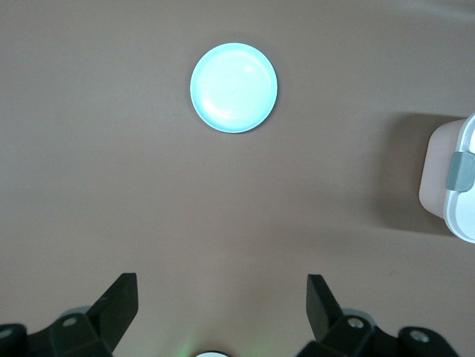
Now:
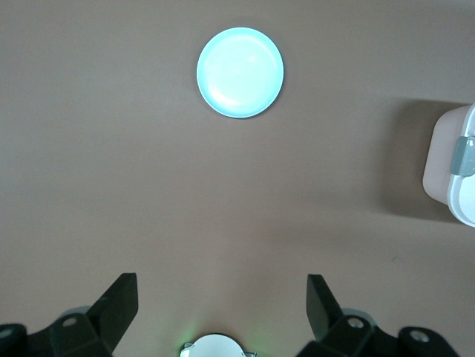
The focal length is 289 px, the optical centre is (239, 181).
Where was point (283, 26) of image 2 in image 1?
[276, 41]
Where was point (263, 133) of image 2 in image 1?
[258, 148]
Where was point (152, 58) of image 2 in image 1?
[146, 73]
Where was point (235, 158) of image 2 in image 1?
[230, 172]
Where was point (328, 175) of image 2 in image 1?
[324, 189]
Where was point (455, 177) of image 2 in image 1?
[451, 192]
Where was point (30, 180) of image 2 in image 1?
[22, 196]
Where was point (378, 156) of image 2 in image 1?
[373, 170]
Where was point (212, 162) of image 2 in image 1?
[207, 177]
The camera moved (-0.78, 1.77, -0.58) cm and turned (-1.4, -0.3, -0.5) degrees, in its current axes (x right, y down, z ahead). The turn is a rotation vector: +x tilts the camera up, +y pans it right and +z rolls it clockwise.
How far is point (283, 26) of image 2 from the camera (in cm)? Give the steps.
In image 1: (276, 41)
Lens distortion: small
With the camera's turn undone = (276, 41) rotated by (1.4, 0.3, 0.5) degrees = (279, 32)
Shift in y = 32 − 26 = 6 px, too small to triangulate
Depth by eye ≈ 60.6 cm
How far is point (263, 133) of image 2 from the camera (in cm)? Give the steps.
In image 1: (258, 148)
Lens distortion: small
With the camera's turn undone = (258, 148) rotated by (1.4, 0.3, 0.5) degrees = (260, 141)
Shift in y = 141 − 133 = 8 px, too small to triangulate
Depth by eye ≈ 64.3 cm
